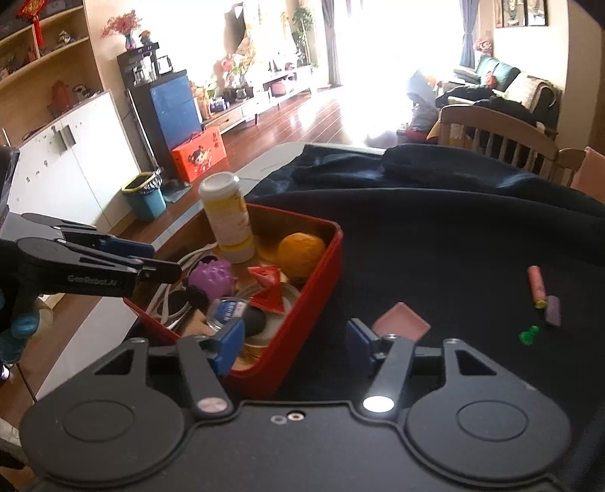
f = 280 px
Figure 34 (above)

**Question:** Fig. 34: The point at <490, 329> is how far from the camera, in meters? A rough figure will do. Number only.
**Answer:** 0.25

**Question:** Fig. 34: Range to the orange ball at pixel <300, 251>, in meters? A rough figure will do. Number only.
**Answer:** 0.28

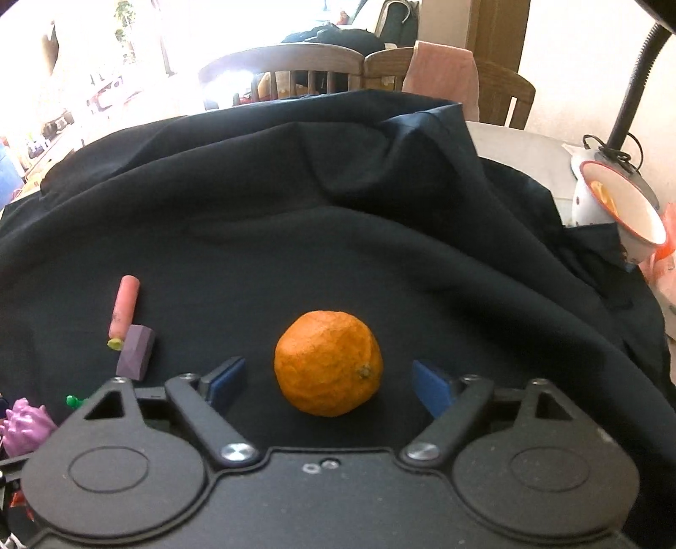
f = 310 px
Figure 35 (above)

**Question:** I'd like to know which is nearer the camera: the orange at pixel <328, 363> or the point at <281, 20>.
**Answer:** orange at pixel <328, 363>

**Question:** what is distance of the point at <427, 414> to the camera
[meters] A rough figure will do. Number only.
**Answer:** 0.16

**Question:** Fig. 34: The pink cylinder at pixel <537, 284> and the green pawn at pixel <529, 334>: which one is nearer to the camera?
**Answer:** green pawn

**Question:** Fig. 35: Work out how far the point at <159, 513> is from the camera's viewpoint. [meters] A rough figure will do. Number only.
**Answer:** 0.04

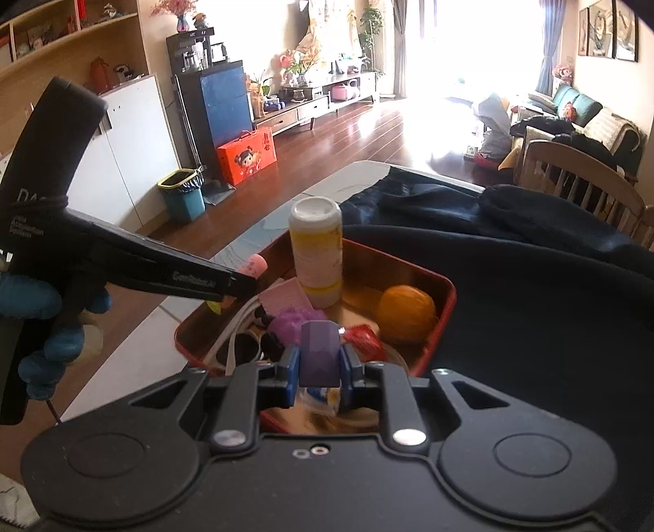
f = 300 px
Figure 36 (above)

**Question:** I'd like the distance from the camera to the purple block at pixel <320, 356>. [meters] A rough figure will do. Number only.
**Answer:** 0.13

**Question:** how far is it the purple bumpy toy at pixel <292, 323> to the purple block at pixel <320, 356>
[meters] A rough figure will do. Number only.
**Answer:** 0.12

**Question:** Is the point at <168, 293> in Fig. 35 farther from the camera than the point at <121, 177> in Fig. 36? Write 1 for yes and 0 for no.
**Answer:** 0

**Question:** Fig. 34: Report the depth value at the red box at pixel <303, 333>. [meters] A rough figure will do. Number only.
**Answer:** 0.26

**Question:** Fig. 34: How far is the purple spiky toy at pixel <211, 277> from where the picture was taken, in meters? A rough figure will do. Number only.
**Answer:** 0.29

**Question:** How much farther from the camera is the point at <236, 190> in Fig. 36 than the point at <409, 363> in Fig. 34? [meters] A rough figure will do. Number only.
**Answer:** 2.03

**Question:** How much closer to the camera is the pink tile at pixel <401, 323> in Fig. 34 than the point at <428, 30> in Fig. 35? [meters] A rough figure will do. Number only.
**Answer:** 1.02

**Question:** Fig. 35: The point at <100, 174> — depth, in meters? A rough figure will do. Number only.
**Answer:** 0.27

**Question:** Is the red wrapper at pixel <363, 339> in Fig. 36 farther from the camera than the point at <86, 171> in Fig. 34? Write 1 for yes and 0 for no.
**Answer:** 0

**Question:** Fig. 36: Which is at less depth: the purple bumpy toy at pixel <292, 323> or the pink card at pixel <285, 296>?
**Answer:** purple bumpy toy

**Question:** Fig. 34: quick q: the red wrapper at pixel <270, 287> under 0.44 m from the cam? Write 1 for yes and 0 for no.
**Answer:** 1

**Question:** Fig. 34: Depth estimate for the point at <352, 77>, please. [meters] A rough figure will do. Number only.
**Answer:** 3.89

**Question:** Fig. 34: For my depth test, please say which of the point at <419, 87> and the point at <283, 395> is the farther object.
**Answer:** point at <419, 87>

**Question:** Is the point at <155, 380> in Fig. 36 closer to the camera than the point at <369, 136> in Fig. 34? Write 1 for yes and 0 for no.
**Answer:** 1

